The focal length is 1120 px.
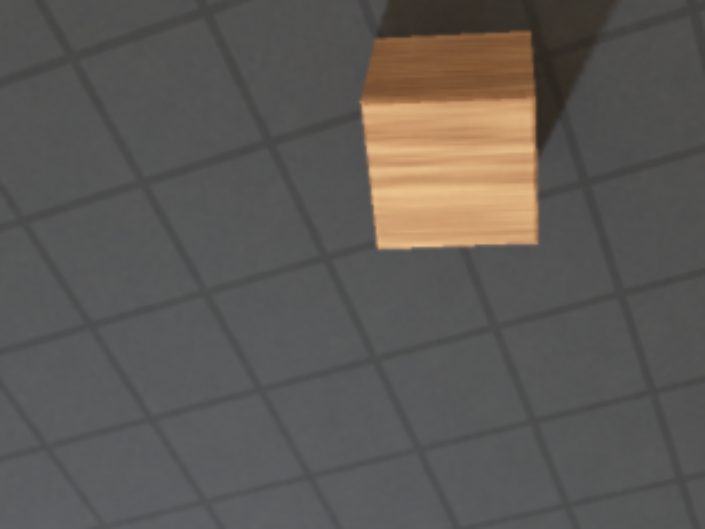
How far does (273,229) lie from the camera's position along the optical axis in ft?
0.839

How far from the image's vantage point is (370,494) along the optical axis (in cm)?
29.7

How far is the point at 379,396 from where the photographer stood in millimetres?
279

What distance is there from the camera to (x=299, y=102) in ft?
0.781

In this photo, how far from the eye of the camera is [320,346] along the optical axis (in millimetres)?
272

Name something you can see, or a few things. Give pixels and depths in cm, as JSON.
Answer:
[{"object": "cube", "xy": [452, 139], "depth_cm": 20.4}]

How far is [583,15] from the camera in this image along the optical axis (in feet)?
0.724

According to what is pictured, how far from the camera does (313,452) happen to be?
0.291 meters

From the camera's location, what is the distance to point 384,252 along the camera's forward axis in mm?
256
